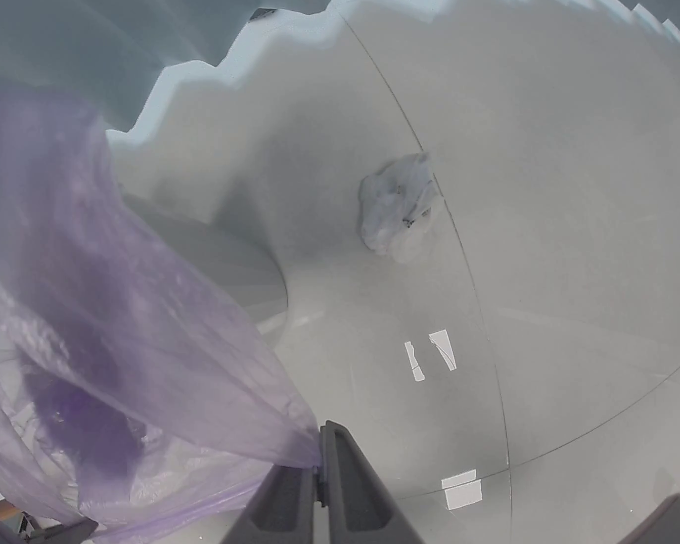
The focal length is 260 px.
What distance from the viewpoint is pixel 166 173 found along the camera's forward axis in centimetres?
36.3

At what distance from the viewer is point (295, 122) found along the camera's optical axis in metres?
0.335

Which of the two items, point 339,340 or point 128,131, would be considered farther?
point 128,131

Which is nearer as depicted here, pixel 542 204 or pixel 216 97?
pixel 542 204

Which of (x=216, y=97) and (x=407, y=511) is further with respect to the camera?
(x=216, y=97)

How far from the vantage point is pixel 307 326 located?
0.321 m

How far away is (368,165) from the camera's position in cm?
31.9

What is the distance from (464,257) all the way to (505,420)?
0.227 meters

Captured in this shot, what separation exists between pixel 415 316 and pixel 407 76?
330 millimetres

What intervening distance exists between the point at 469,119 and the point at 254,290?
346 millimetres

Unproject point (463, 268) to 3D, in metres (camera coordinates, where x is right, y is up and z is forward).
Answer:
(0.148, 0.006, 0.295)

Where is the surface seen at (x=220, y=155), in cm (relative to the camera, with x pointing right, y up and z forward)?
(-17.7, 17.9, 34.9)

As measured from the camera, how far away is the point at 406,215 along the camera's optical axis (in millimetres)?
240

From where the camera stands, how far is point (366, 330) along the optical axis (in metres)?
0.309

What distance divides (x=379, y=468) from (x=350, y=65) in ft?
1.911

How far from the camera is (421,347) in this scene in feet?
0.981

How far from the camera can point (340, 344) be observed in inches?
12.36

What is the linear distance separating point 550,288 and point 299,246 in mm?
329

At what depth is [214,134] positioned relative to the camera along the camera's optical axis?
35.1cm

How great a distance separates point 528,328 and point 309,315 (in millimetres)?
283

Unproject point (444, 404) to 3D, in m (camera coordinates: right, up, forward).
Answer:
(0.137, -0.167, 0.291)
